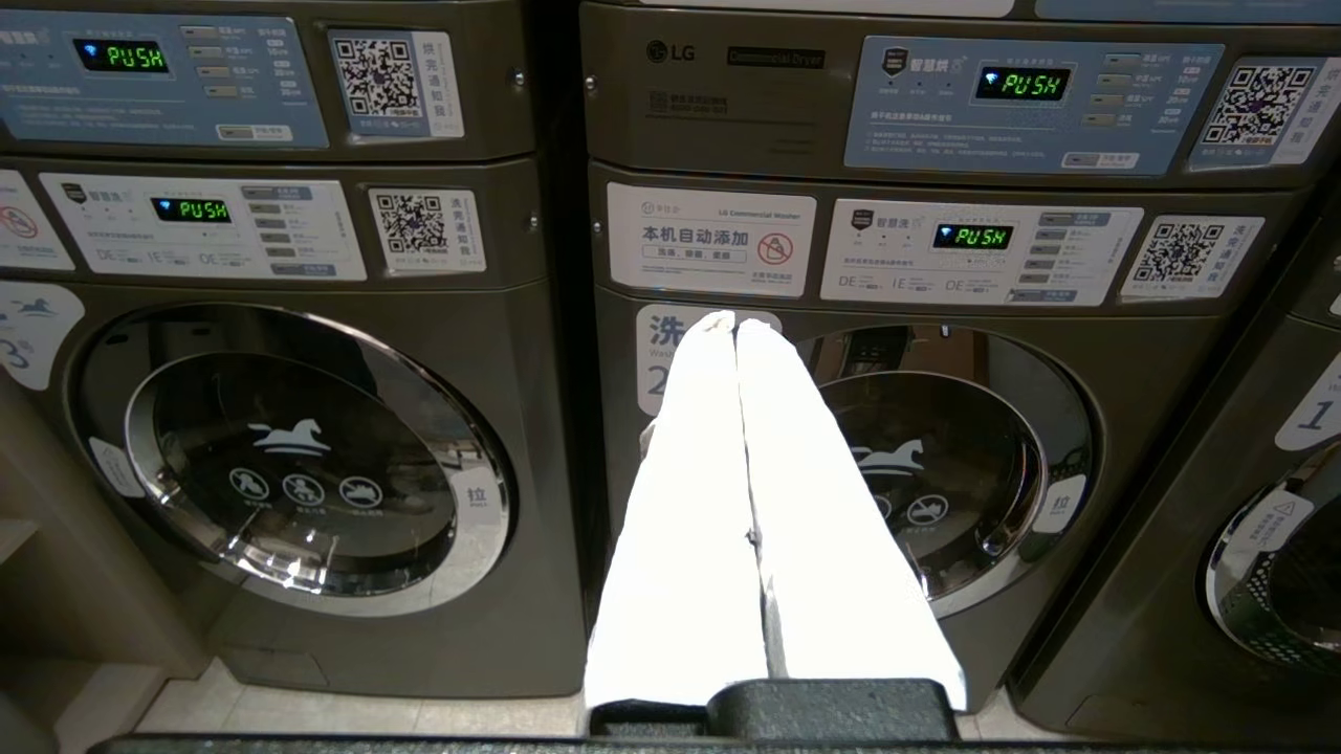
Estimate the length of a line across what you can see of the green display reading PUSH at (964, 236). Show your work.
Actual span ≈ 7.2 cm
Edges: (935, 235), (1010, 238)
Span in pixels = sqrt((1010 - 935)^2 + (238 - 235)^2) = 75 px
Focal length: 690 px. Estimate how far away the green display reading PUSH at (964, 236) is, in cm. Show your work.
Depth = focal length * actual span / span in pixels = 690 * 7.2 / 75 = 66.2 cm
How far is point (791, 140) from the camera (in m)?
0.600
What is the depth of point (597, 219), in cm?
68.7
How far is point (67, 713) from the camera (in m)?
1.266
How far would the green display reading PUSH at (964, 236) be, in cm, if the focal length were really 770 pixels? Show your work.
Depth = focal length * actual span / span in pixels = 770 * 7.2 / 75 = 73.9 cm
